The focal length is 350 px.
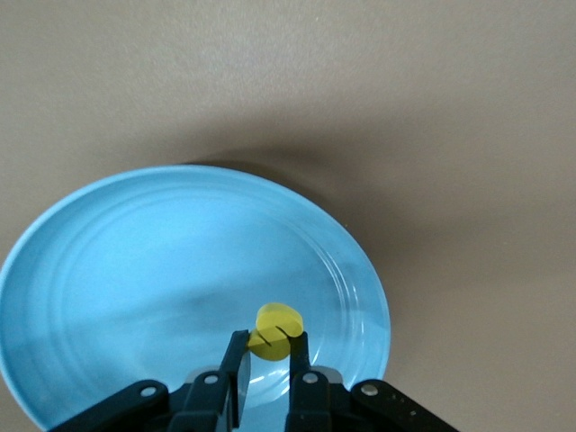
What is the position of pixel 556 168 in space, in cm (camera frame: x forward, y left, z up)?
(18.4, -14.2, 2.7)

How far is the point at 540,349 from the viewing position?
22.3cm

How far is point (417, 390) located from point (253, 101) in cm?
20.6

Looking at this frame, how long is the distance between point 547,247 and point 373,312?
0.112 m

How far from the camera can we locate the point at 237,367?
130 mm

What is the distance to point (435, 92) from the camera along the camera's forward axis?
168mm

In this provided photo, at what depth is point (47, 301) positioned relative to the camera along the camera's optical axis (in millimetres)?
177

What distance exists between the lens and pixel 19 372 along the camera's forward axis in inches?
6.95

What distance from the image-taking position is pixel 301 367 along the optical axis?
0.418 feet

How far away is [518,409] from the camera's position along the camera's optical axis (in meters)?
0.239

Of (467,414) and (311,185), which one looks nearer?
(311,185)

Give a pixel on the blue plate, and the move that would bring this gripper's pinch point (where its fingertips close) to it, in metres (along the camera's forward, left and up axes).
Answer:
(118, 270), offset (0.018, 0.080, 0.036)

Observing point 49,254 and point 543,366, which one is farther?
point 543,366

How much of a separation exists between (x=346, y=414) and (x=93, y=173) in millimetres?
155

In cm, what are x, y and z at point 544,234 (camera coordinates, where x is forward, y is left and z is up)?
(19.6, -14.4, -0.8)

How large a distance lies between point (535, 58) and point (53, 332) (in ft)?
0.916

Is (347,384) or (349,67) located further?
(347,384)

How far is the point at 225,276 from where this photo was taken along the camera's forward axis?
0.187 metres
